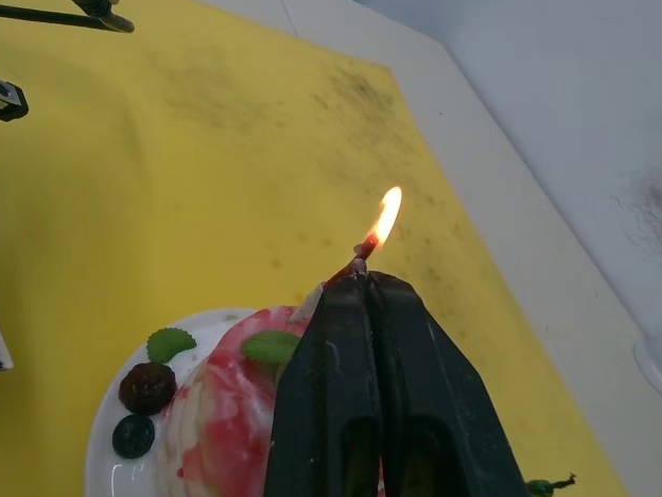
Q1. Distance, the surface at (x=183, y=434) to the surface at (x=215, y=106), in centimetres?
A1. Roughly 23.5 cm.

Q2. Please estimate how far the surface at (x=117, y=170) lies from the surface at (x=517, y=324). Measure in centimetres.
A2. Roughly 31.8 cm.

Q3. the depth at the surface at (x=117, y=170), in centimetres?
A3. Roughly 22.0 cm.

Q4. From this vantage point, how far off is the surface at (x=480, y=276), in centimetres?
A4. Roughly 35.6 cm.

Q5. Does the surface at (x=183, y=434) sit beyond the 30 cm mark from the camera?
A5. No.

